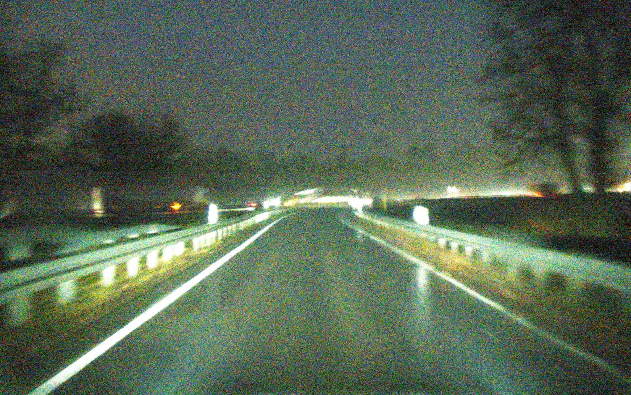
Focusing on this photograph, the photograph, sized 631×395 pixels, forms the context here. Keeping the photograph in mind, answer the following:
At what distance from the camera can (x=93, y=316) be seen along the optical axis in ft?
23.5

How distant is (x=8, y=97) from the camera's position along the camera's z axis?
1557 cm

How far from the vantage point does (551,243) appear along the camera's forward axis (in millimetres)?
12287

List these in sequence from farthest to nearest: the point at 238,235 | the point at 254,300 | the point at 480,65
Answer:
the point at 238,235 > the point at 480,65 > the point at 254,300

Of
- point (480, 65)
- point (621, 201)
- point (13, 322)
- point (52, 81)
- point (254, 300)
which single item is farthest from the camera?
point (52, 81)

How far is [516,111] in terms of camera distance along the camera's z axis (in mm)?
14034

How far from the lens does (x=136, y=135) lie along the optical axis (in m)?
25.7

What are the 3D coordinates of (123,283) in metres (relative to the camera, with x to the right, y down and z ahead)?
(-3.64, 1.57, 9.78)

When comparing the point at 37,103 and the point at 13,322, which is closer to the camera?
the point at 13,322

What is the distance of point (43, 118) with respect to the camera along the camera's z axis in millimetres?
17170

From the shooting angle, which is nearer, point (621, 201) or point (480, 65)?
point (621, 201)

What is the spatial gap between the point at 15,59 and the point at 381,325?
45.0ft

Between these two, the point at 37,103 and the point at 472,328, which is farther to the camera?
the point at 37,103

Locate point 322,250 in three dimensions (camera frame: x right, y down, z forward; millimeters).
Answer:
(63, 1692, 16851)

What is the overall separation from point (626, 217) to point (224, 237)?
14.2m

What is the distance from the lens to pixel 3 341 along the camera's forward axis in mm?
5892

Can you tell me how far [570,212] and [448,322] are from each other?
286 inches

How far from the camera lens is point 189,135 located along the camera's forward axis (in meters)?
28.6

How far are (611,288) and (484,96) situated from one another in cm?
1058

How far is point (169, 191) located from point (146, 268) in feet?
219

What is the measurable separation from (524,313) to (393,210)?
54.1 m

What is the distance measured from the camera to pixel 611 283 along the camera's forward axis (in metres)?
7.00

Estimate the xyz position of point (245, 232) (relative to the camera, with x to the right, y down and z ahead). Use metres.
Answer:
(-3.71, 1.78, 26.00)
